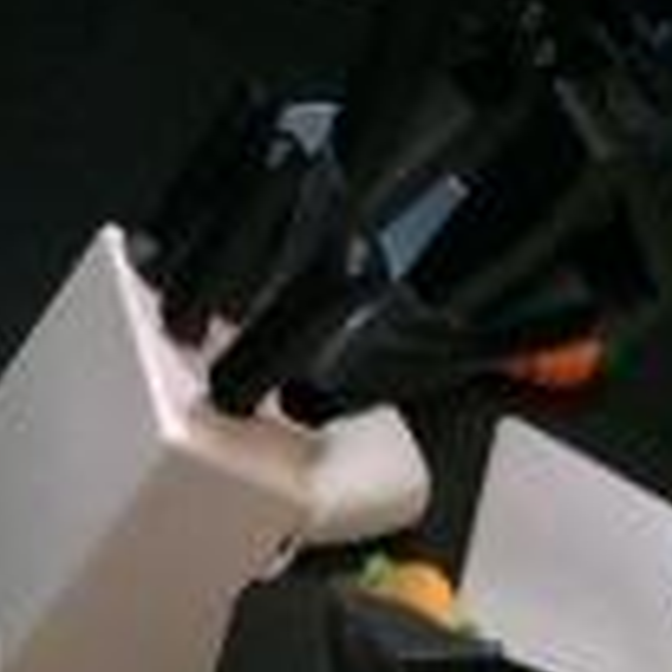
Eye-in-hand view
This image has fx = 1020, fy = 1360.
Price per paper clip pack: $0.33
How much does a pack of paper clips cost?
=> $0.33
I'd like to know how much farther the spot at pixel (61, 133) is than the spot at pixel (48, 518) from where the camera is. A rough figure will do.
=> 24 centimeters
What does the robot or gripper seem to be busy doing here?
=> Possibly handling black-handled items at a pale holder
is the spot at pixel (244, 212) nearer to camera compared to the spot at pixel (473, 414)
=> Yes
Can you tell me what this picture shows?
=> A blurry, tilted close-up of a pale box-like holder with black handle-like objects at its opening, dark gripper-like parts nearby, and a few orange and green items and pale objects on a dark surface.
